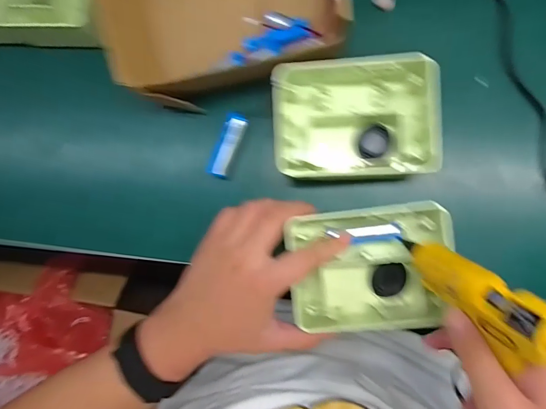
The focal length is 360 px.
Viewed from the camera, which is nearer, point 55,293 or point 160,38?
point 160,38

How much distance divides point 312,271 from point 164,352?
14.9 cm

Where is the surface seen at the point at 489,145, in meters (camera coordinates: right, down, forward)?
(0.212, -0.058, 0.348)

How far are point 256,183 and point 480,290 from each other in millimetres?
322

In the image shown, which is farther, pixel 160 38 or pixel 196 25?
pixel 196 25

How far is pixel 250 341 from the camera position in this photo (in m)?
0.329

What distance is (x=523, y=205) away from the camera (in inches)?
13.66

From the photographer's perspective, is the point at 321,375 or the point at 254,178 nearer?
the point at 321,375

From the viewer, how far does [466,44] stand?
35.3cm

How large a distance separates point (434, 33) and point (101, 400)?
0.468 metres

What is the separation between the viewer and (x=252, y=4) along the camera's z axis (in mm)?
559

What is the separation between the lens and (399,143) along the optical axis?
0.354m

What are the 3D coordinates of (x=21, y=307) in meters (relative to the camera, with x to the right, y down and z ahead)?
(-0.567, 0.233, 0.835)

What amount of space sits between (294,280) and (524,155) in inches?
9.92

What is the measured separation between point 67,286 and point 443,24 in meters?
0.864

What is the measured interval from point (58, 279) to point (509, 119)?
2.865 feet

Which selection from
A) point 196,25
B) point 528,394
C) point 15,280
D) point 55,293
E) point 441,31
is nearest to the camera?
point 528,394

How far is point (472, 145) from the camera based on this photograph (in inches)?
13.95

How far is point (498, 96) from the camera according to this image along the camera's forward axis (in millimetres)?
347

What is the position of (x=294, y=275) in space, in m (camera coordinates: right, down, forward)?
(0.020, 0.063, 0.323)

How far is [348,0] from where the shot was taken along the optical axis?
311 mm

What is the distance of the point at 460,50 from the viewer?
0.356 meters

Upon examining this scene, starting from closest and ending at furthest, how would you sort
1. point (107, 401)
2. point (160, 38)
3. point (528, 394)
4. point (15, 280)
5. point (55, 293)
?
1. point (528, 394)
2. point (107, 401)
3. point (160, 38)
4. point (55, 293)
5. point (15, 280)
